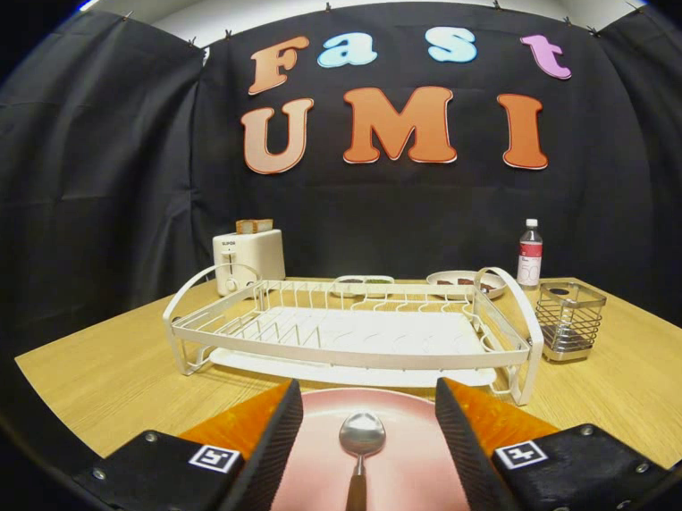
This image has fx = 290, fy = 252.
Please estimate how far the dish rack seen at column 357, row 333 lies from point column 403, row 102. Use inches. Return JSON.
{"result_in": 31.6}

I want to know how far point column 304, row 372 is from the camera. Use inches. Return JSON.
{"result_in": 12.8}

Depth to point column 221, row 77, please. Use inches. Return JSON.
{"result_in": 37.9}

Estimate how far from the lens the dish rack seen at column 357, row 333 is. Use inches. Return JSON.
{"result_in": 17.4}

